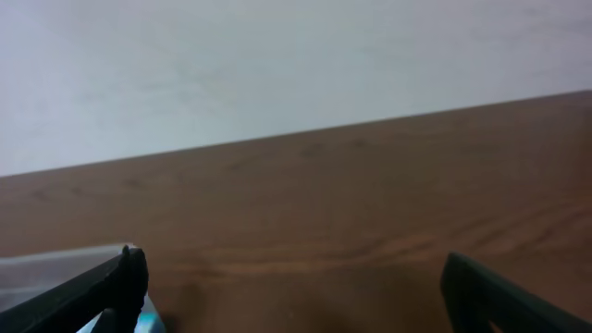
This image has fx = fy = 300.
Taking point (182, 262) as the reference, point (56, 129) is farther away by 0.243 m.
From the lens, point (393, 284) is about 0.285 m away.
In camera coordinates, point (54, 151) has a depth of 0.624 m.
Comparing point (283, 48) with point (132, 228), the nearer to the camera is point (132, 228).
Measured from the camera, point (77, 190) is 0.557 m away.
